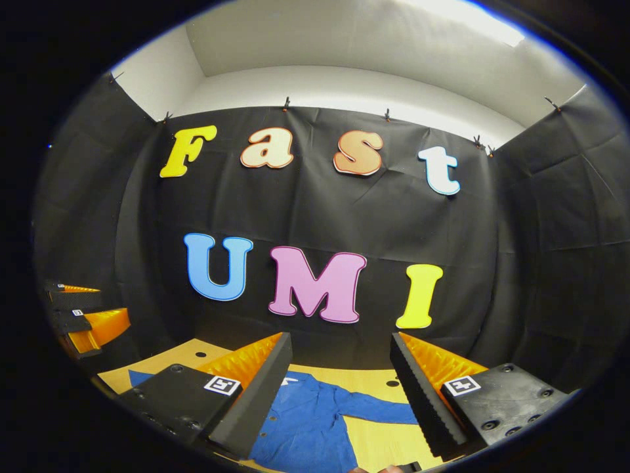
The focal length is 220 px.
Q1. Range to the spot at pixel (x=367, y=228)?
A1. The depth is 77 cm.

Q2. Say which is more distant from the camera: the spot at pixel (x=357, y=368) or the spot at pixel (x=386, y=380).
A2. The spot at pixel (x=357, y=368), by depth.

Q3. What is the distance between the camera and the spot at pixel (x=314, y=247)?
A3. 77 cm from the camera.

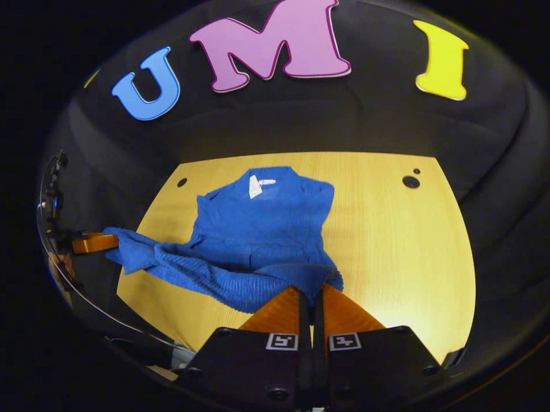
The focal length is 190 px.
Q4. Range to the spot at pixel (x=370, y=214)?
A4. The depth is 39 cm.

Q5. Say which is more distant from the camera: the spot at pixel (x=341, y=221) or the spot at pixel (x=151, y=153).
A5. The spot at pixel (x=151, y=153), by depth.

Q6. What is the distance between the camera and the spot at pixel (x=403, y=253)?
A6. 31 cm from the camera.

